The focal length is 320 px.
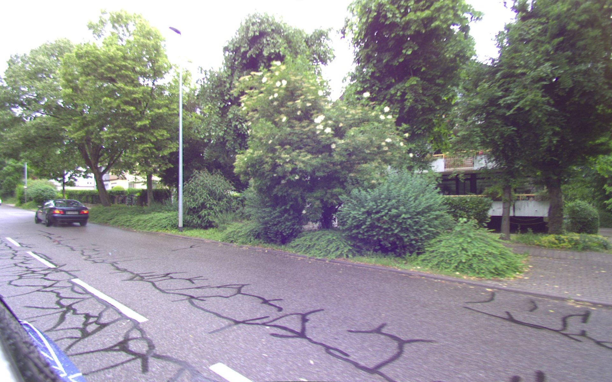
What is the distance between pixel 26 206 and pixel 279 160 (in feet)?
125

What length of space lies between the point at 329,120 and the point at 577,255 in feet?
23.9

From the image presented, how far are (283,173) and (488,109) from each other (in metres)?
6.32

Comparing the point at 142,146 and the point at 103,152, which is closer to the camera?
the point at 142,146

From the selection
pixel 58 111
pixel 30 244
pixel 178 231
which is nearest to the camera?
pixel 30 244

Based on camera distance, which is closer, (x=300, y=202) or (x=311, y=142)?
(x=311, y=142)

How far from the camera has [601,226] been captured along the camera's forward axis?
18.0m

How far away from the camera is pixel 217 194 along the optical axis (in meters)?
14.4

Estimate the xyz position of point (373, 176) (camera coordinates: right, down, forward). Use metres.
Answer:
(1.86, -0.35, 8.20)

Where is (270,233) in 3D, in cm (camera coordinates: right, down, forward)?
(-103, 142, 1070)

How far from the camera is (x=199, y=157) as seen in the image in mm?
21950

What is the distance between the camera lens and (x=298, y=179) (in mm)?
8781

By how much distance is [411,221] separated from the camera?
7.45 metres

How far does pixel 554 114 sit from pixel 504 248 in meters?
5.74

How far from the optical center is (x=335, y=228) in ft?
31.2

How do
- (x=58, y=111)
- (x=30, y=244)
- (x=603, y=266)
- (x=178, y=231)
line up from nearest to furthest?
1. (x=603, y=266)
2. (x=30, y=244)
3. (x=178, y=231)
4. (x=58, y=111)

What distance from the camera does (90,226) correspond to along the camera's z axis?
1608cm

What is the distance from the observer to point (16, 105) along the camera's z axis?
1980 centimetres

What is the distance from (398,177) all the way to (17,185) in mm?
57119

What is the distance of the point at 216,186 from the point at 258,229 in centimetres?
550

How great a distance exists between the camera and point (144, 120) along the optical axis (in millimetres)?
15202

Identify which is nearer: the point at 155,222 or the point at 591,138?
the point at 591,138

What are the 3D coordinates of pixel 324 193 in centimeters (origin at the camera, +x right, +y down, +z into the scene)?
(65, 9, 881)
